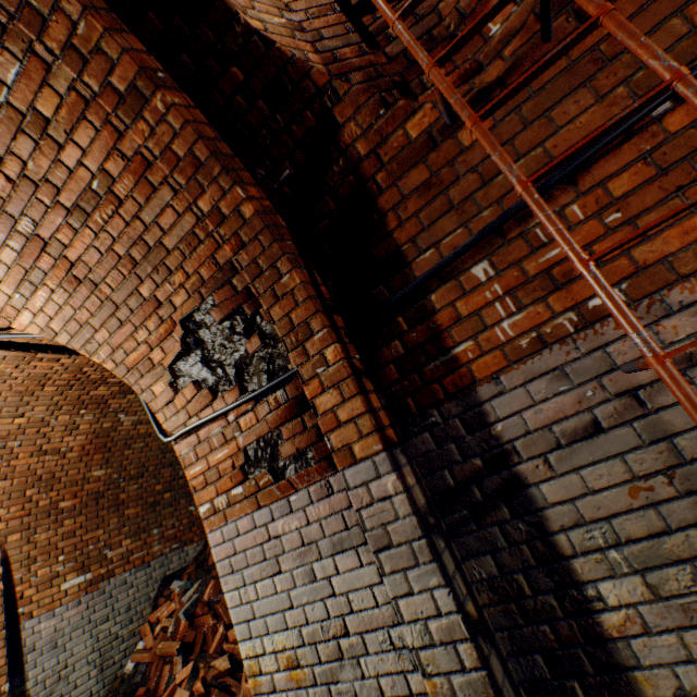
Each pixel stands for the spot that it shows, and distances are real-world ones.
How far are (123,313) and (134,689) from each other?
5.91 meters

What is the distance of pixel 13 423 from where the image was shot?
4570 mm

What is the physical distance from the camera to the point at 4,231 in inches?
87.5

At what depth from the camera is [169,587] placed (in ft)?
18.2

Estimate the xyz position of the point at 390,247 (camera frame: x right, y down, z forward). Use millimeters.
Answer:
(210, -504, 1743)

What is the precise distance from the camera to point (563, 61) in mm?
1385

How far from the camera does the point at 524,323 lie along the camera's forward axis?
1470mm

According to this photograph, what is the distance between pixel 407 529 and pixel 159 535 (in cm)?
659

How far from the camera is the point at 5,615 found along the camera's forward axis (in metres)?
4.43

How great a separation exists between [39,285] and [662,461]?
3.59 m

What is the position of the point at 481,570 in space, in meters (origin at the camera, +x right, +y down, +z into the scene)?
(0.57, 0.95, 1.49)

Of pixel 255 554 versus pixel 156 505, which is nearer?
pixel 255 554

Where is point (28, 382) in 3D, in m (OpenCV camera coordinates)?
(-3.86, 0.41, 4.20)

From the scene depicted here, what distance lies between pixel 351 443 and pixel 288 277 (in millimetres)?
869

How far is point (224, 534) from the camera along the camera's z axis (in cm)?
225

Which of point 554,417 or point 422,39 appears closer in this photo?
point 554,417

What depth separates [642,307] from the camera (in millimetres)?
1285

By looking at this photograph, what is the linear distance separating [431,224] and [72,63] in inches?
68.9

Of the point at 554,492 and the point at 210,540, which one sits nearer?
the point at 554,492

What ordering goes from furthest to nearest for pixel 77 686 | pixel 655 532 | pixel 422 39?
1. pixel 77 686
2. pixel 422 39
3. pixel 655 532

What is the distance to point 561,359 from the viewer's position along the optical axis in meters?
1.40

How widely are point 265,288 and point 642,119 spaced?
167 centimetres

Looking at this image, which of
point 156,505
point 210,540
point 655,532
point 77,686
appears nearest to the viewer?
point 655,532
